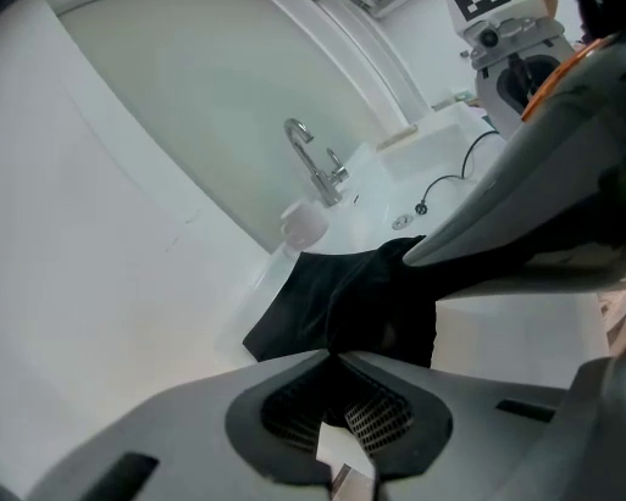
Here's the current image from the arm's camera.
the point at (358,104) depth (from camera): 44 inches
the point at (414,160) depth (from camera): 23 inches
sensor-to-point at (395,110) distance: 49 inches
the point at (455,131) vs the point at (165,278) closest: the point at (165,278)
